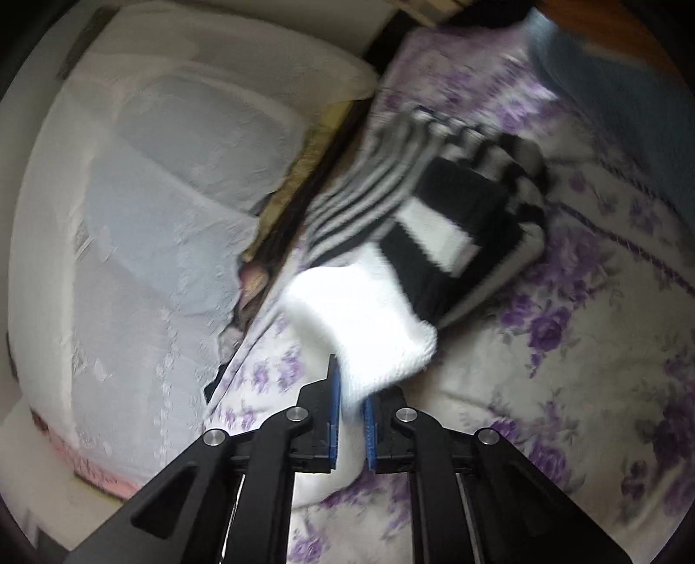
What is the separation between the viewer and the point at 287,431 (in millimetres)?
69

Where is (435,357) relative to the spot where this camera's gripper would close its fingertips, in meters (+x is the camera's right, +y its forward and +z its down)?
(0.044, 0.005, -0.003)

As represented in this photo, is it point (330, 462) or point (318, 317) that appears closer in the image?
point (330, 462)

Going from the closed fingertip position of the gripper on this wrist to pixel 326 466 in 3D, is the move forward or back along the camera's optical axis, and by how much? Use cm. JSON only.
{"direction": "back", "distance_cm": 6.4}

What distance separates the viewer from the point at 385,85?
12.19 inches

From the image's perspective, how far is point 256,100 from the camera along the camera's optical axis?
43.0 centimetres

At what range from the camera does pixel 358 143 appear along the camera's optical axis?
50.4 centimetres

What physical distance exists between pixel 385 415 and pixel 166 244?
0.62m

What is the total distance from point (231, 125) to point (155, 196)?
0.747ft

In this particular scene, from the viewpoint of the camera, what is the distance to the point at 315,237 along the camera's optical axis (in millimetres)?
253

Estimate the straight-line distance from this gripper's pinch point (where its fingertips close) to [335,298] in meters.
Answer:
0.04

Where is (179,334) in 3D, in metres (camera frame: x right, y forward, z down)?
(-0.460, 0.611, 0.107)

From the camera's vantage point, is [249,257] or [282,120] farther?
[249,257]

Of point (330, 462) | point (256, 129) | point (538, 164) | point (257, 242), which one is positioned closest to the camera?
point (330, 462)

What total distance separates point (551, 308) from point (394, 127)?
189 mm

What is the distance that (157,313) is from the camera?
57.3cm

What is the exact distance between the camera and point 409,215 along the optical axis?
0.12 m

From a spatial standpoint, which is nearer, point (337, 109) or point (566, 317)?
point (566, 317)

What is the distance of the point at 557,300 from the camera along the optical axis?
86 mm

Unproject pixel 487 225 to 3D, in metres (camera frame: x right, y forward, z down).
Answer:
(0.053, 0.091, -0.027)

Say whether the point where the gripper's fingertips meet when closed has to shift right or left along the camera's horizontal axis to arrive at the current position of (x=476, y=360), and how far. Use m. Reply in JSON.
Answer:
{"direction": "right", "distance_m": 0.057}

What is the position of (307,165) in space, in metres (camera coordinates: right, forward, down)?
(-0.089, 0.511, -0.274)

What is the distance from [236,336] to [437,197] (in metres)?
0.65

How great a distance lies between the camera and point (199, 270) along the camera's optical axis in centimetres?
53.9

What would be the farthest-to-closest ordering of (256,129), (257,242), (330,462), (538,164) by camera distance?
(257,242) > (256,129) > (538,164) > (330,462)

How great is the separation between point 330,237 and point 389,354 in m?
0.14

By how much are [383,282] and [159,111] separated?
2.119 feet
